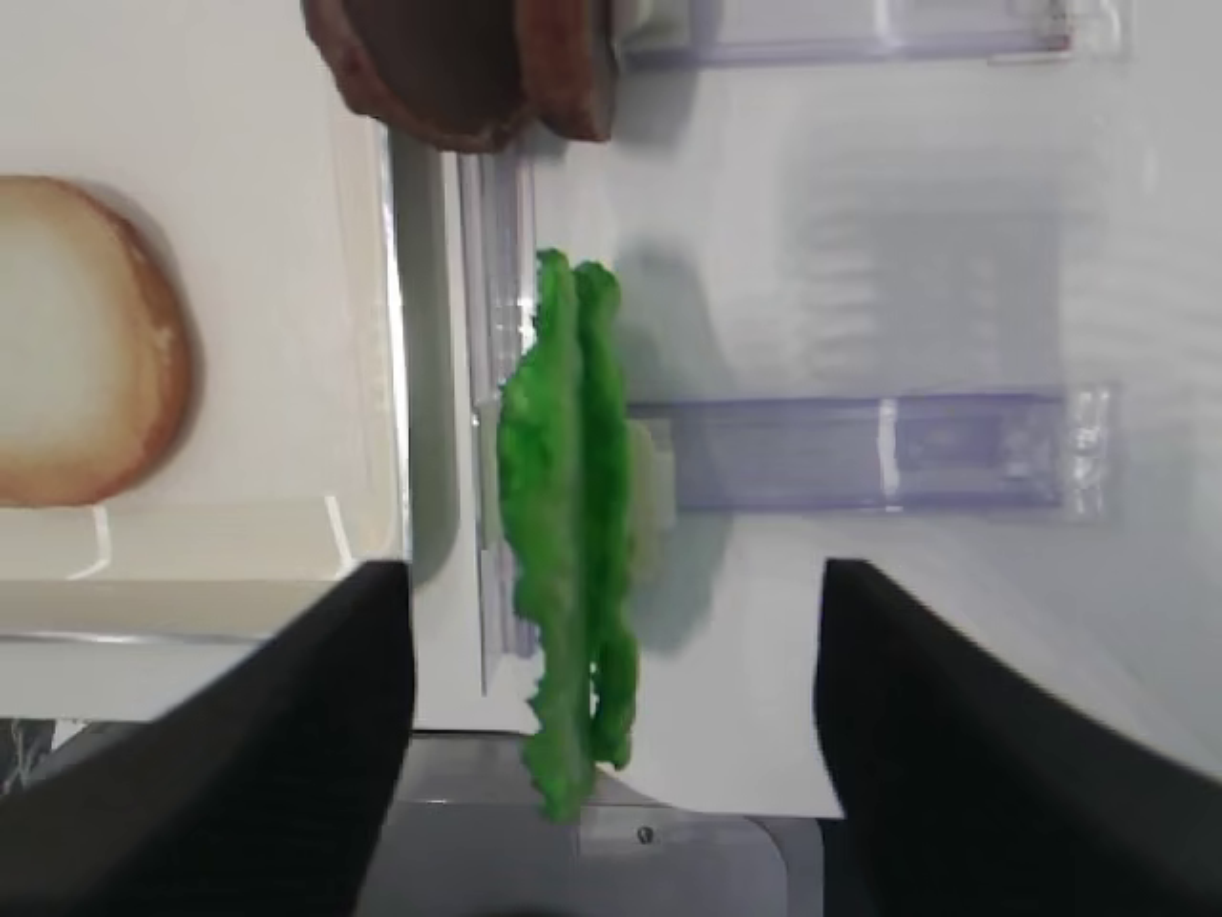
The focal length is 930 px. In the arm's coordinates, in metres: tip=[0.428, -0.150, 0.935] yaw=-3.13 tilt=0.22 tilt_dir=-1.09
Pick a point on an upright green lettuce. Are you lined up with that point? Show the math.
Upright green lettuce: pixel (569, 554)
Where the gripper would land: (642, 505)
Offset right in the picture ~ -0.011 m
Offset up in the picture ~ -0.004 m
Picture right, in the arm's axes = (cos(yaw), sin(yaw)) = (cos(-3.13), sin(-3.13)) = (-1.000, -0.012)
Picture up, in the arm's axes = (-sin(yaw), cos(yaw)) = (0.012, -1.000)
Move = offset right * picture right + offset up * picture up = -0.011 * (-1.000, -0.012) + (-0.004) * (0.012, -1.000) = (0.011, 0.004) m
New position = tip + move = (0.428, -0.150) + (0.011, 0.004) = (0.439, -0.146) m
Distance to move = sqrt(0.011**2 + 0.004**2) = 0.012 m
Lined up (within 0.02 m)? 0.012 < 0.02, so yes
